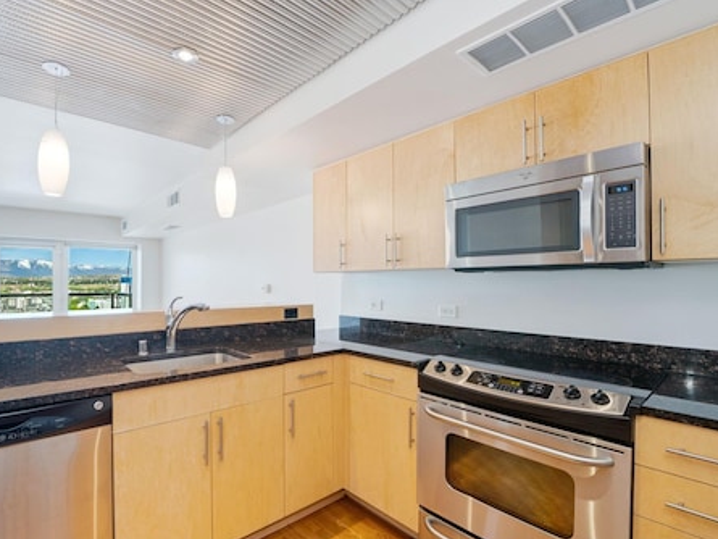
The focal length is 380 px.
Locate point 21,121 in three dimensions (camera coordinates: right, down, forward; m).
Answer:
(-2.34, -1.02, 2.38)

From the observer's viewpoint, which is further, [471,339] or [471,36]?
[471,339]

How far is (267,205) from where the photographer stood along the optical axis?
4.20 metres

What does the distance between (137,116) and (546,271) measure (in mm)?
2647

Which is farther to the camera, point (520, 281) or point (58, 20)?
point (520, 281)

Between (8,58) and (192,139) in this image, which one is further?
(192,139)

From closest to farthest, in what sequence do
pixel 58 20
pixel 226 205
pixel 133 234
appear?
pixel 58 20 → pixel 226 205 → pixel 133 234

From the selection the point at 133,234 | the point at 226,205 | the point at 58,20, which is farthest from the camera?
the point at 133,234

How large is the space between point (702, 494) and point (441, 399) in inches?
33.6

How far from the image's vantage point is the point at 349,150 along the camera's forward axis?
8.61 ft

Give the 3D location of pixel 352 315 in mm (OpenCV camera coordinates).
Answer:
(-80, 383, 3141)

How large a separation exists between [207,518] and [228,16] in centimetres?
223

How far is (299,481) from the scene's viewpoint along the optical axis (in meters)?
2.05

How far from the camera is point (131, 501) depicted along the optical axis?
1.44 meters

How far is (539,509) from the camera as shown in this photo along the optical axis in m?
1.55

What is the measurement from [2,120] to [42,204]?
3.70 metres

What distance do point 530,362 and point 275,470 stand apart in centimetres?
141

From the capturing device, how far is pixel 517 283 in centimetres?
230

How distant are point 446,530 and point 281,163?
2.43m

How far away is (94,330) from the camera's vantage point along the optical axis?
70.9 inches

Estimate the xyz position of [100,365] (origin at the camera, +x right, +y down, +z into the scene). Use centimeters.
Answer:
(-123, 45, 164)

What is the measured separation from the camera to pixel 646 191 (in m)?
1.61

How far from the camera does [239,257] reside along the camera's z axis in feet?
15.7
